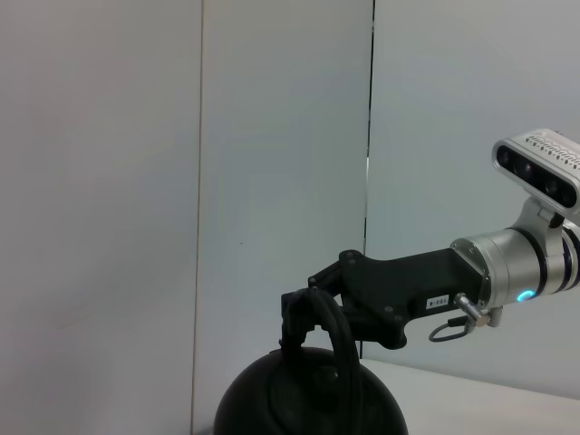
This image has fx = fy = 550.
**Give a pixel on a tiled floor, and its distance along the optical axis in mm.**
I can't find the tiled floor in this picture.

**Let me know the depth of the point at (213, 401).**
approx. 640mm

